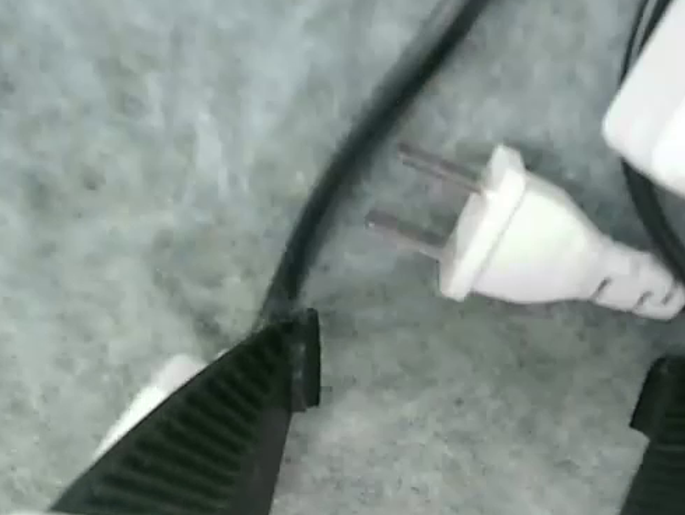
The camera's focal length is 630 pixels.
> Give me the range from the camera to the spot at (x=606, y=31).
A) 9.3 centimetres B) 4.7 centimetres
A
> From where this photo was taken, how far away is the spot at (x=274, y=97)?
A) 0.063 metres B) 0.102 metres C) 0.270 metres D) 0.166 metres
B
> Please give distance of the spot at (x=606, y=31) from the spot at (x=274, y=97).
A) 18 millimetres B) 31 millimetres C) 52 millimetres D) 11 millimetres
C
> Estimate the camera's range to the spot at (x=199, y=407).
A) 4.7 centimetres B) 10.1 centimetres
B
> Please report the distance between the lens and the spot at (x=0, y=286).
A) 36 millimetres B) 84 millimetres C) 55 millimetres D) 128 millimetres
D
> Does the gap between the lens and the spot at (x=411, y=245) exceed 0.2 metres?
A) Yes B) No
B
